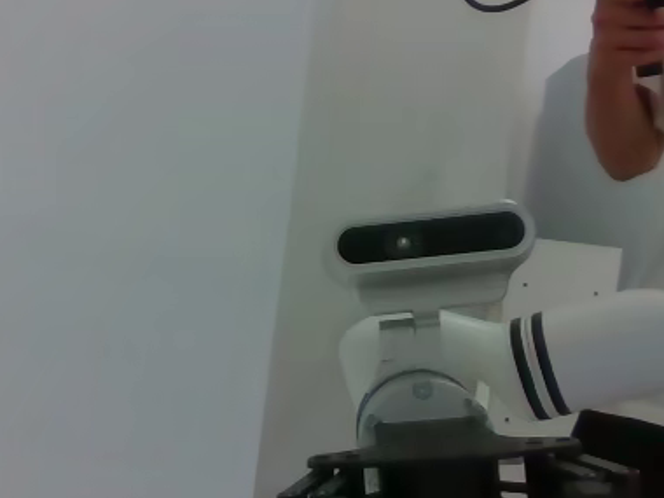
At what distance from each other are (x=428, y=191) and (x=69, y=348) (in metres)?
1.100

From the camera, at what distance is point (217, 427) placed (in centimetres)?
91.8

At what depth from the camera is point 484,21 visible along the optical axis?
190.1 centimetres

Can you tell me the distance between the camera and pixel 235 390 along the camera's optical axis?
3.020ft

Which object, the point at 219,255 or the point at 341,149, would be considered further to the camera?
the point at 341,149

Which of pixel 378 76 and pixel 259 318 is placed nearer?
pixel 259 318

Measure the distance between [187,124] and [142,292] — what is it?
5.93 inches

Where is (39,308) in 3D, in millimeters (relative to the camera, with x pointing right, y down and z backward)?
(-253, 51, -908)

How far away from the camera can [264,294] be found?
3.035ft

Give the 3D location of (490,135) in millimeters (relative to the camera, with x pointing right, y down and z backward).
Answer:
(277, -199, -1909)

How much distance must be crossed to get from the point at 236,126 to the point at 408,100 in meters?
0.994

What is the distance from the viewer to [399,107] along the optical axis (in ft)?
6.174

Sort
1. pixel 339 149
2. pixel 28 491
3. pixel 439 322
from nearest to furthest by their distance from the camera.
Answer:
pixel 439 322
pixel 28 491
pixel 339 149

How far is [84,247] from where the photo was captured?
0.913 m

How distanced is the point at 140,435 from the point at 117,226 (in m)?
0.183

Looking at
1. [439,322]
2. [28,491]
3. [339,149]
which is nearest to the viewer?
[439,322]

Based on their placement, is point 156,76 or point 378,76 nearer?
point 156,76

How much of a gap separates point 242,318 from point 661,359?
0.403 metres

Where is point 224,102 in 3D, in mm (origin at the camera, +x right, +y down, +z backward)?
(-93, -127, -925)

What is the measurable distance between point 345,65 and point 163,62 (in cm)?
96.5

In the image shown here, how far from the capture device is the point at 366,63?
73.77 inches

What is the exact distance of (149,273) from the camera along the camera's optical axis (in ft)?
3.009

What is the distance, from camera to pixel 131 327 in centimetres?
91.4
